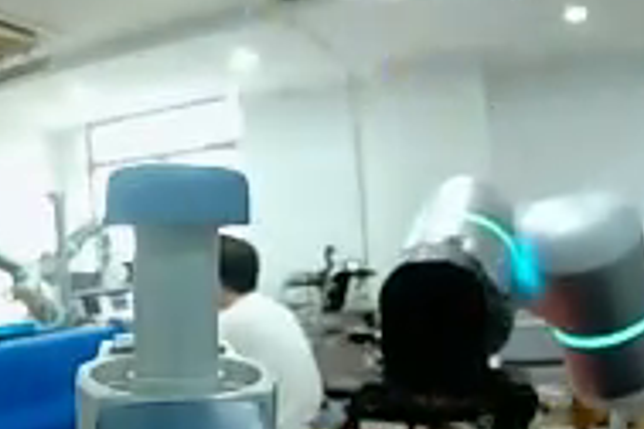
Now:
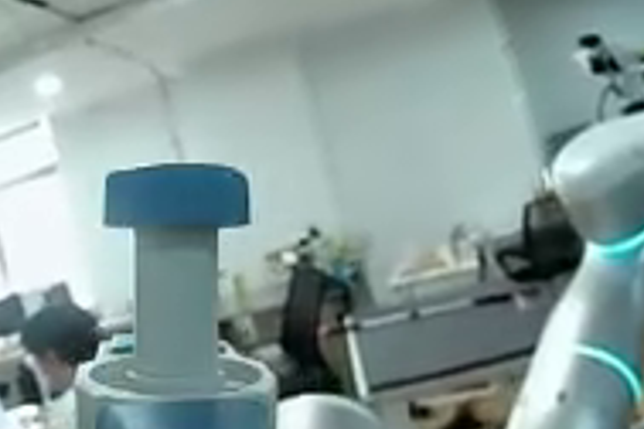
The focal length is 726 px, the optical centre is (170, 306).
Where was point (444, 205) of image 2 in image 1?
hidden
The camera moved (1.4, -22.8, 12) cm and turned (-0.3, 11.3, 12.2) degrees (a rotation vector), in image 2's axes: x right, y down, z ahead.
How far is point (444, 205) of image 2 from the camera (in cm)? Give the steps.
In image 1: hidden, so can't triangulate
Depth by eye ~ 499.4 cm
